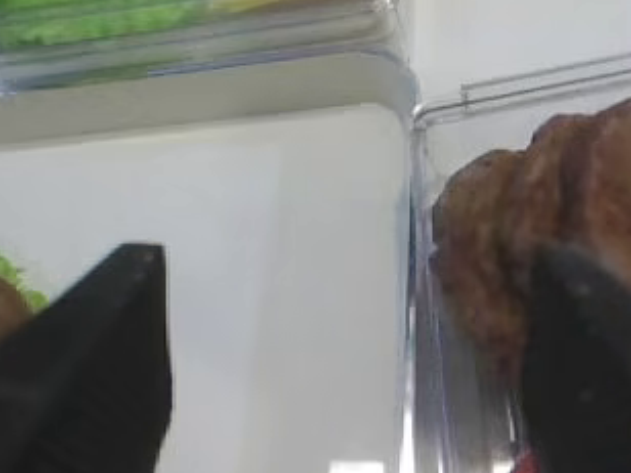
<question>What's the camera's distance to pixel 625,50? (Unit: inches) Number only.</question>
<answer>14.9</answer>
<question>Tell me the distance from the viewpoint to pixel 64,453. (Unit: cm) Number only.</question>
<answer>8.7</answer>
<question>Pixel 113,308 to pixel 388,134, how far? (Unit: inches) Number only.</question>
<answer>11.7</answer>
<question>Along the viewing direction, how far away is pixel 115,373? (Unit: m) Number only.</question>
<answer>0.102</answer>
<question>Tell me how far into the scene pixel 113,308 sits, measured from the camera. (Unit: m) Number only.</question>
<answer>0.100</answer>
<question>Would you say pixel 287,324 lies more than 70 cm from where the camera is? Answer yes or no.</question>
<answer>No</answer>
